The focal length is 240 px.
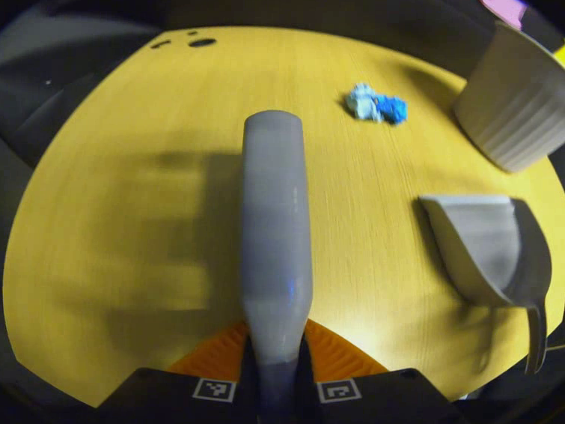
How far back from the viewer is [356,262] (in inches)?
7.01

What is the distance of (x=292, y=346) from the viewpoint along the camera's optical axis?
0.094 metres

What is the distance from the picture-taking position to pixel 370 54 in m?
0.358

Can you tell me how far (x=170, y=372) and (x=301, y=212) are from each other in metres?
0.100

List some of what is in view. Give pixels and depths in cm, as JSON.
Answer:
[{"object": "broom", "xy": [275, 239], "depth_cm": 10.6}]

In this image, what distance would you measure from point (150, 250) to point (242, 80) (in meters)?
0.251

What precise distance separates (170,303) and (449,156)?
1.173 feet

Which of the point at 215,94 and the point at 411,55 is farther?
the point at 411,55

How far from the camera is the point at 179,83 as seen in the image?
0.820 ft

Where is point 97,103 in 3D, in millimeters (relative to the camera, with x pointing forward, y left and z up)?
(223, 253, 170)

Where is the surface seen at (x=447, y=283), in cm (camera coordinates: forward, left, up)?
(17.7, -15.6, -7.6)

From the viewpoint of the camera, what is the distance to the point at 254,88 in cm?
25.6

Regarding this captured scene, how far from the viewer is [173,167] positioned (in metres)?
0.193

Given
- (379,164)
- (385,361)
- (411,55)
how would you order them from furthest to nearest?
(411,55) > (379,164) > (385,361)

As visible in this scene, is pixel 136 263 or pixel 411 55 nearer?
pixel 136 263

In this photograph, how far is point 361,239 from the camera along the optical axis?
0.187m

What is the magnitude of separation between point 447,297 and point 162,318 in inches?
9.50

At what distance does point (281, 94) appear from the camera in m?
0.255
